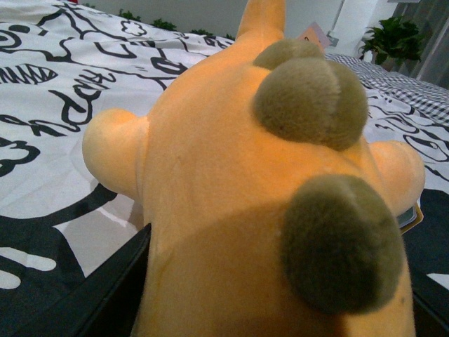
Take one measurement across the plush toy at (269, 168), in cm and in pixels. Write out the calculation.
Physical size: about 15.6 cm
Opposite edges: (88, 168), (424, 168)
Size in pixels = 424 - 88 = 336 px
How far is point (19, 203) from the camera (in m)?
0.168
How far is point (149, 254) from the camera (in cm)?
8.2
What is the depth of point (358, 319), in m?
0.056
